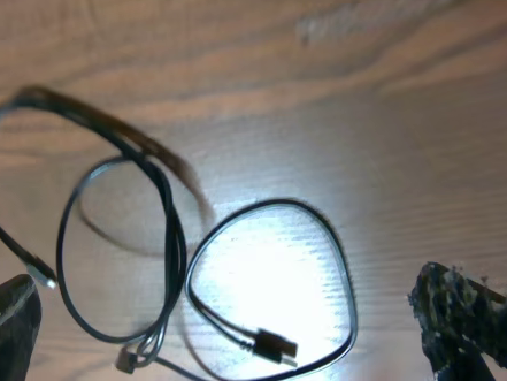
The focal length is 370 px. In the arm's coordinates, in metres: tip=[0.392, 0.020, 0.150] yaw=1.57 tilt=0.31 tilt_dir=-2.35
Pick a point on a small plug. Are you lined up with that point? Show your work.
Small plug: pixel (274, 347)
Going straight down, the gripper lands at: (271, 176)
Gap right in the picture ≈ 0.007 m
Gap up in the picture ≈ -0.134 m
Picture right, in the arm's axes = (cos(yaw), sin(yaw)) = (cos(1.57), sin(1.57)) = (0.001, 1.000)
Picture up, in the arm's axes = (-sin(yaw), cos(yaw)) = (-1.000, 0.001)
Move = gap right × picture right + gap up × picture up = 0.007 × (0.001, 1.000) + (-0.134) × (-1.000, 0.001) = (0.134, 0.007) m
Goal = tip + move = (0.392, 0.020) + (0.134, 0.007) = (0.526, 0.027) m
Distance to move = √(0.134² + 0.007²) = 0.134 m
Lined up (within 0.02 m)? 0.134 ≥ 0.02, so no
